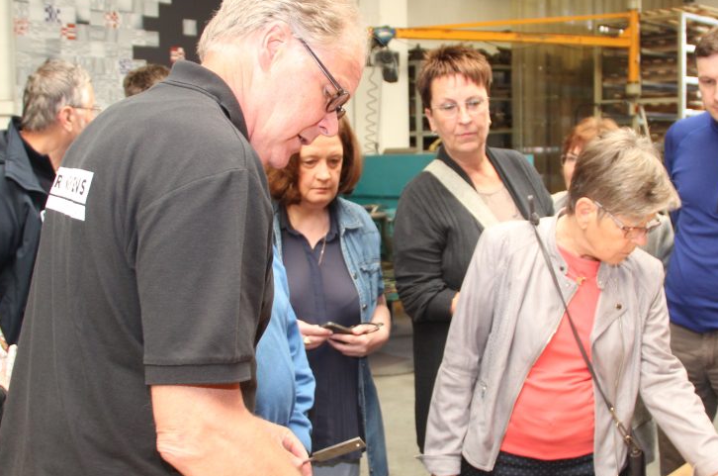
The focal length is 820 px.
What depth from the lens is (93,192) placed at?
3.25ft

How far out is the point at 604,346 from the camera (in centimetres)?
185

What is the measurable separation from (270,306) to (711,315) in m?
1.77

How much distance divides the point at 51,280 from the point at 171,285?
23cm

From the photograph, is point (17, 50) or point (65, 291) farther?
point (17, 50)

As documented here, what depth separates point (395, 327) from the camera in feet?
21.5

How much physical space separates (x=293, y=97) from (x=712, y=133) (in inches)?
74.8

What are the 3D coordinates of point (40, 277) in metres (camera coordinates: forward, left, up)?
(1.10, 0.42, -0.05)

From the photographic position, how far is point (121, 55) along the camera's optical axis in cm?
635

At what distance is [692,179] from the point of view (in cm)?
257

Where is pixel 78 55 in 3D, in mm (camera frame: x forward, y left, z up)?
(6105, 2023, 1313)

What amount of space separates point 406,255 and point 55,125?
120 centimetres

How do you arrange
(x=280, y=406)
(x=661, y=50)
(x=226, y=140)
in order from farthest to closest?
(x=661, y=50) > (x=280, y=406) > (x=226, y=140)

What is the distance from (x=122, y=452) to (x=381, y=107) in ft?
23.7

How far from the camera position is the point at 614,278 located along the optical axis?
1.90 m

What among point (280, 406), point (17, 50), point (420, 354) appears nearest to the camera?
point (280, 406)

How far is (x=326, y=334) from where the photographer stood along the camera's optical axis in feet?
6.99

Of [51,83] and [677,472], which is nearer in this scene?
[677,472]

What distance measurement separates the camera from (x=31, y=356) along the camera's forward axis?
1.10 meters

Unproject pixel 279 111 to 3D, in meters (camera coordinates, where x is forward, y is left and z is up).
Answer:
(1.13, 0.11, 0.17)

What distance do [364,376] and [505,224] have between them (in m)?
0.62

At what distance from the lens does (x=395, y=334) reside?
6.37 metres

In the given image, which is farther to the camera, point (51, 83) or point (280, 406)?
point (51, 83)
